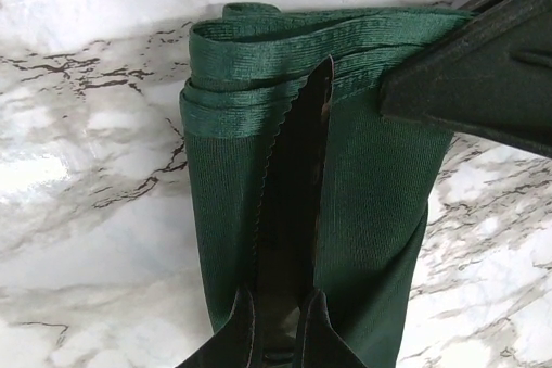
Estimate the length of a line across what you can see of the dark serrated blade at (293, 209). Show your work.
Physical size ≈ 1.9 cm
Endpoints: (259, 207), (318, 212)
Size in the image = √((318 − 259)² + (212 − 207)²) = 59 px
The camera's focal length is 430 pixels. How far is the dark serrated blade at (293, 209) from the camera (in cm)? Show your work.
Depth = focal length × physical size ÷ size in the image = 430 × 1.9 ÷ 59 = 13.8 cm
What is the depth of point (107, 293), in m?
0.15
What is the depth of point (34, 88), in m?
0.11
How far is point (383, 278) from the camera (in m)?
0.17
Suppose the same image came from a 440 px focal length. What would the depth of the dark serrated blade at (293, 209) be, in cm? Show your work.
Depth = focal length × physical size ÷ size in the image = 440 × 1.9 ÷ 59 = 14.2 cm
